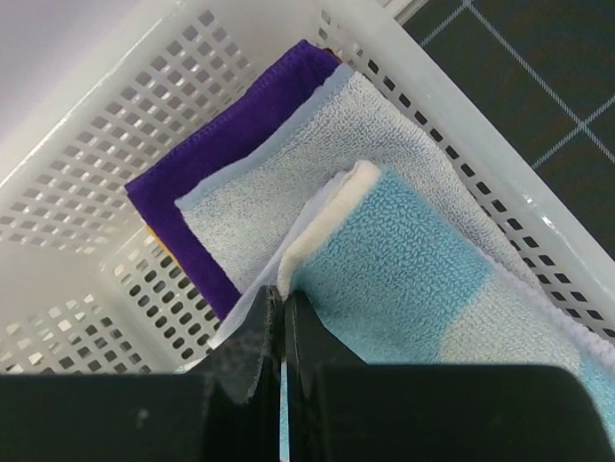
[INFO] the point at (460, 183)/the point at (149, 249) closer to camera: the point at (460, 183)
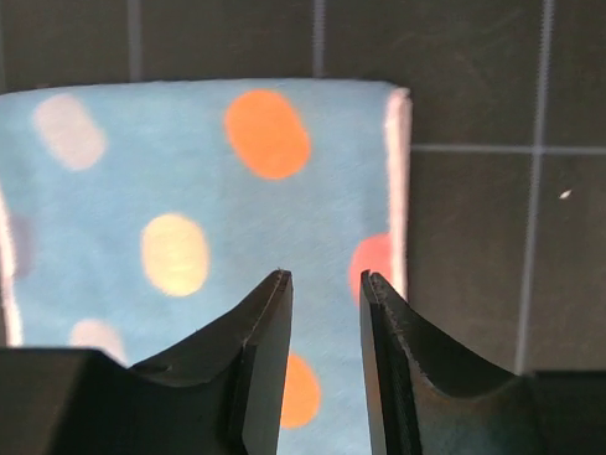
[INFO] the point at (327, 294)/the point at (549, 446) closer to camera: the point at (549, 446)
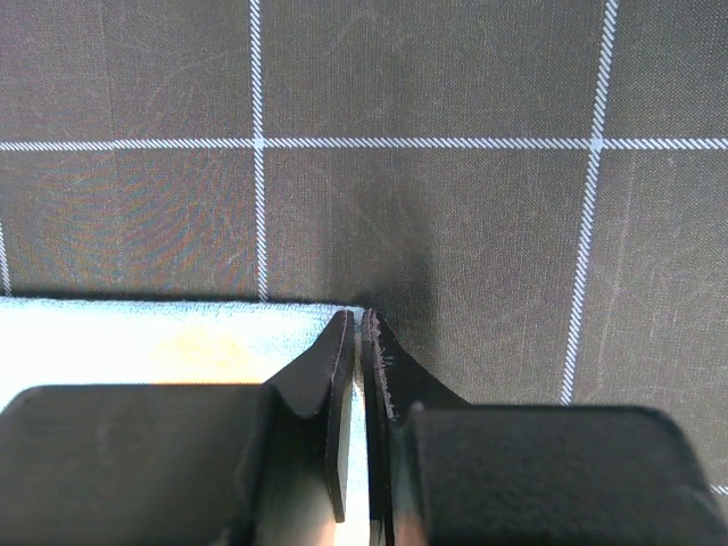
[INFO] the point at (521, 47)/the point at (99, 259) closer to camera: the point at (521, 47)
